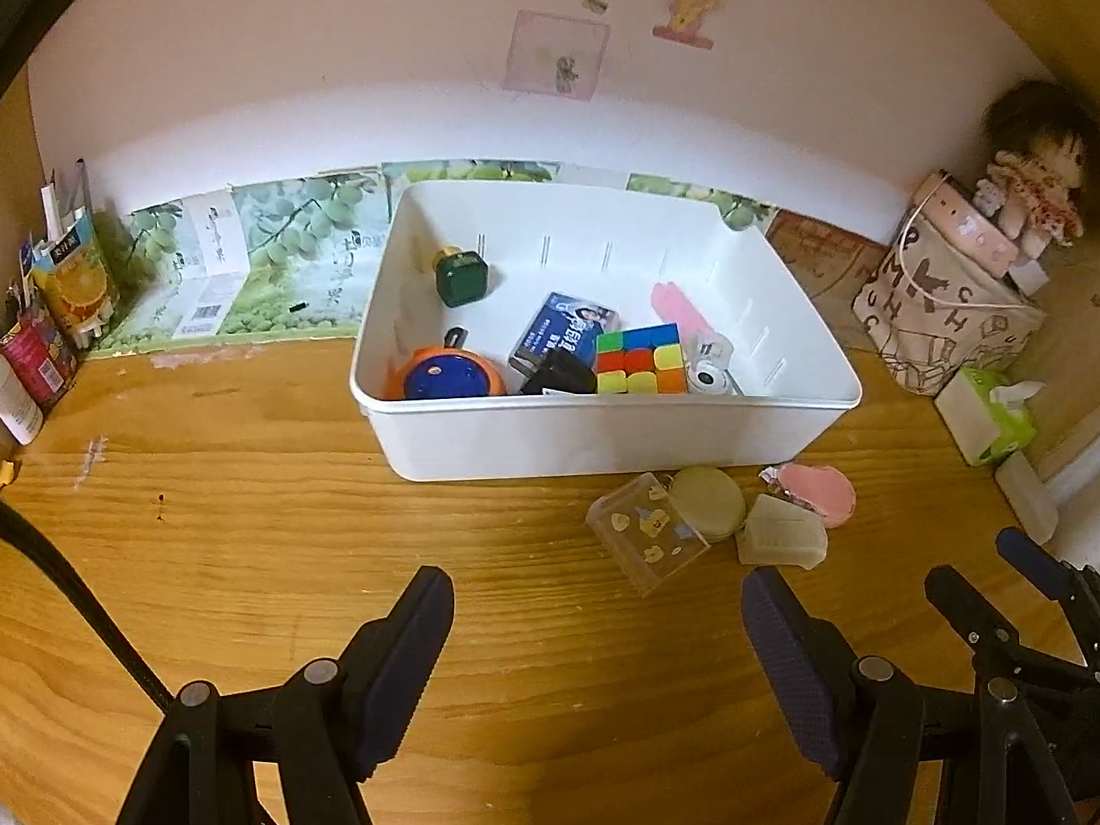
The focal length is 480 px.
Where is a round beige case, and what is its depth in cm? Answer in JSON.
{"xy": [706, 502], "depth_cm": 29.5}
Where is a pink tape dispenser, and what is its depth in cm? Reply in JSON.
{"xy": [821, 491], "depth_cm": 32.0}
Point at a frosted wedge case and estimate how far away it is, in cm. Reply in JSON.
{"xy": [782, 540], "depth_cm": 27.8}
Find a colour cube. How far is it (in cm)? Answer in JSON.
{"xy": [640, 358], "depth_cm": 28.9}
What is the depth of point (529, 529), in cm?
27.8
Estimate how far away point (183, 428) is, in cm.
25.9
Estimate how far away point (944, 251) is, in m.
0.35
